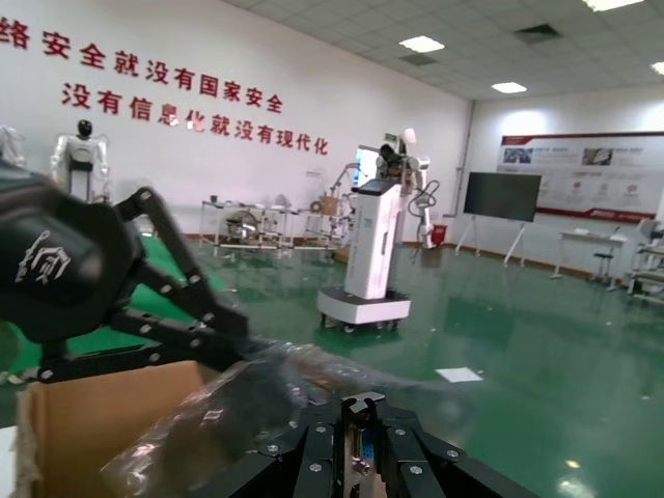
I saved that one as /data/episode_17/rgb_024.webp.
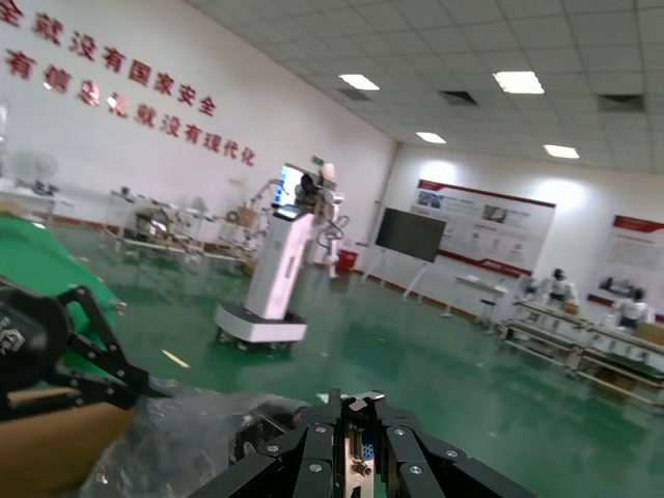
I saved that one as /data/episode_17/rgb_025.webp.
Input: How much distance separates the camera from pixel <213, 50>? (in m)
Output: 6.1 m.
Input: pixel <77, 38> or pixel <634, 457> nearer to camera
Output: Pixel <634, 457>.
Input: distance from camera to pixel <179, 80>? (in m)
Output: 5.8 m.
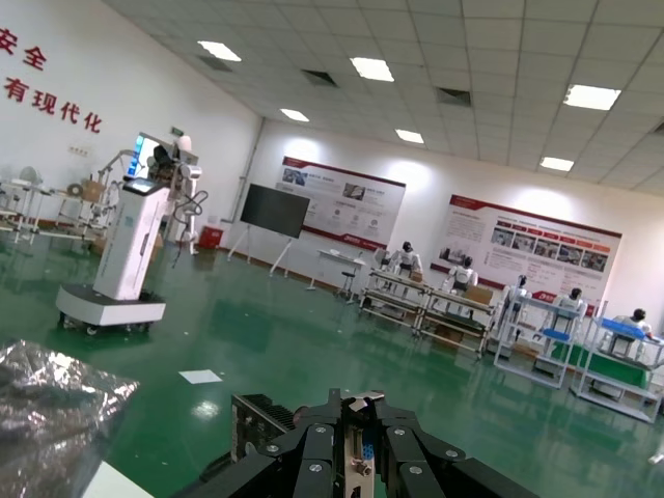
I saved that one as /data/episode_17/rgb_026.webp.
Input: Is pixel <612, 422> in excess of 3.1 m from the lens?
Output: Yep.
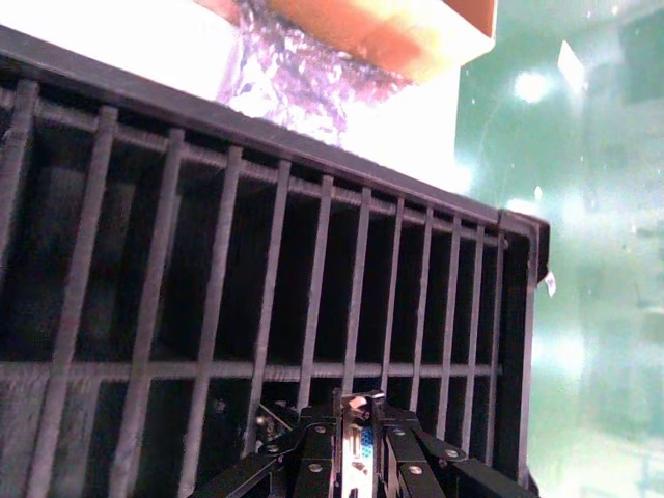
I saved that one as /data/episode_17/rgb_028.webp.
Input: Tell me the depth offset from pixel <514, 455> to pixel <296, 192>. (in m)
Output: -0.1 m.
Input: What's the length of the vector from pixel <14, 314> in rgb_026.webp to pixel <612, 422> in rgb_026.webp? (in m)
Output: 6.3 m.
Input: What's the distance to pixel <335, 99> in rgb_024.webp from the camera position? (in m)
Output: 6.8 m.
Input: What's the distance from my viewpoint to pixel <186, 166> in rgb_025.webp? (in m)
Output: 6.1 m.
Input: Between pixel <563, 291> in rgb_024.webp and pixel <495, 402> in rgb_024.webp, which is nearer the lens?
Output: Pixel <495, 402> in rgb_024.webp.
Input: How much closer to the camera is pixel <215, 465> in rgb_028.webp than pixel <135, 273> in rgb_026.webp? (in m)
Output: 2.8 m.
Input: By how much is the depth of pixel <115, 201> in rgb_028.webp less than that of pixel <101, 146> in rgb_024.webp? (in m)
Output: 4.7 m.
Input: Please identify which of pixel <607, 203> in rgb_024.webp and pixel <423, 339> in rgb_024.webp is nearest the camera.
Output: Pixel <423, 339> in rgb_024.webp.
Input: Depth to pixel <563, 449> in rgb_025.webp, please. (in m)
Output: 3.1 m.
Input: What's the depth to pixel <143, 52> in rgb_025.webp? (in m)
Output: 5.5 m.
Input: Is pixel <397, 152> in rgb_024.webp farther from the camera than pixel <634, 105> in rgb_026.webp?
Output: Nope.
